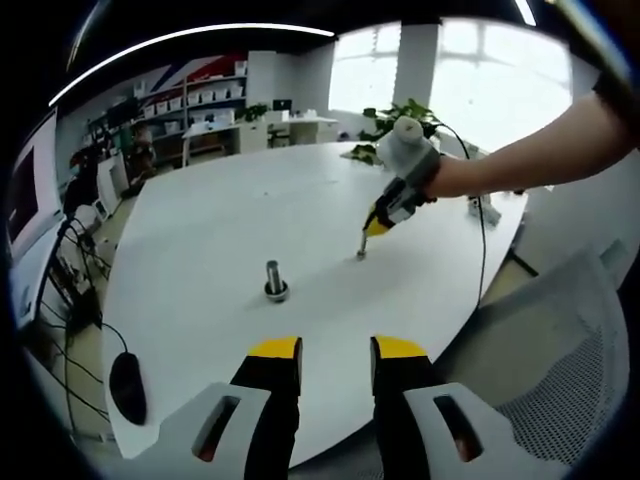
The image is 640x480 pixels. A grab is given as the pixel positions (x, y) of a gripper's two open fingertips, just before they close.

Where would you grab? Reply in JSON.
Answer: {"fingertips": [[257, 283], [290, 277]]}

